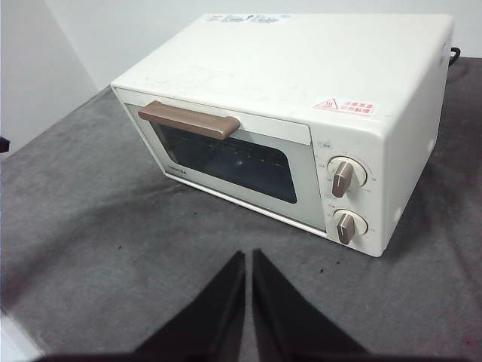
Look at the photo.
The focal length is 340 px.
[request] would 0.082 meters of forward travel leave the gripper short of the oven
[reply] yes
[request] sideways and vertical correction to aim the gripper at the oven?
[reply] Move 0.047 meters to the right and 0.013 meters up to align with the oven.
